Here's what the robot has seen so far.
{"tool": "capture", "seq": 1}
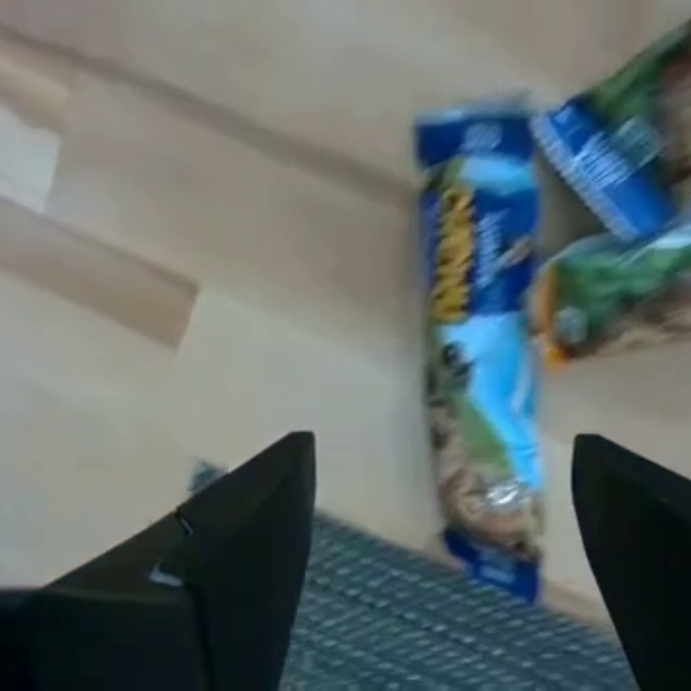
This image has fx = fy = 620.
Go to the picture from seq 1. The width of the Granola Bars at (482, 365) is 3 centimetres.
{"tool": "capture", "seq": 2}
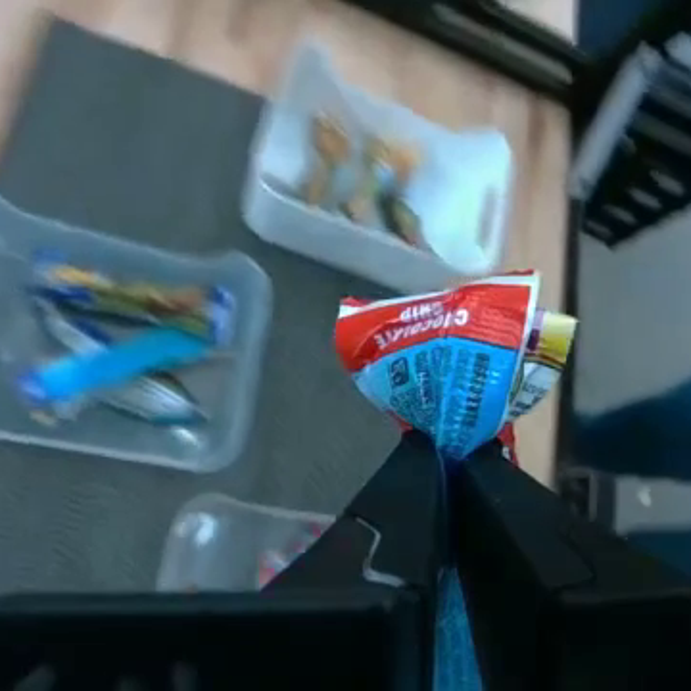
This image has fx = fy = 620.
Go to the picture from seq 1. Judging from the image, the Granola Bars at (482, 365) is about 13 centimetres long.
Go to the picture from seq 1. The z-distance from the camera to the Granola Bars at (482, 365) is 16 centimetres.
